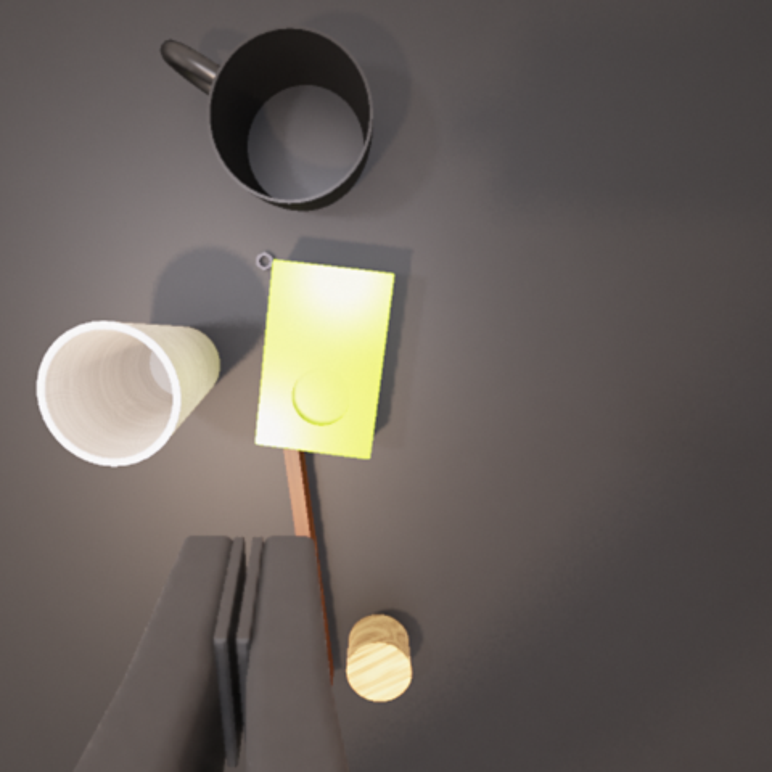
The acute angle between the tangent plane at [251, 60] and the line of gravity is 1°.
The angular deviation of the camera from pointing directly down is 10°.
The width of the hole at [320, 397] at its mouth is 3 centimetres.
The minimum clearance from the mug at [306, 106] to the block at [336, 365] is 3 centimetres.
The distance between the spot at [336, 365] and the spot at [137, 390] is 12 centimetres.
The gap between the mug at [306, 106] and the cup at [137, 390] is 8 centimetres.
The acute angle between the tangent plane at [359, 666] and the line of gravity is 89°.
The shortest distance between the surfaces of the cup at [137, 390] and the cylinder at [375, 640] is 18 centimetres.
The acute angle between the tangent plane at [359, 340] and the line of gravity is 90°.
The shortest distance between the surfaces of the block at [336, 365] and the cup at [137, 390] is 3 centimetres.
